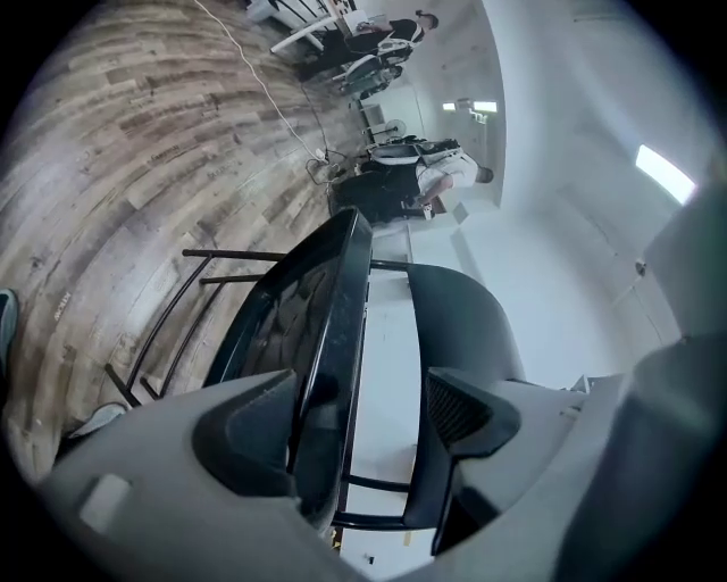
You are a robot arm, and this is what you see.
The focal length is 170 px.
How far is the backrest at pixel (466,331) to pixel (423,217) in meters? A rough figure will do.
2.9
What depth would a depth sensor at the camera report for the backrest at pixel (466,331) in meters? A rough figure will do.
0.3
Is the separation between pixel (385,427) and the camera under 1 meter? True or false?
False.
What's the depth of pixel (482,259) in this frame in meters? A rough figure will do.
1.9
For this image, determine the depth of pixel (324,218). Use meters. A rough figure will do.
1.6
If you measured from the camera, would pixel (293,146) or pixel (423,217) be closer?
pixel (293,146)
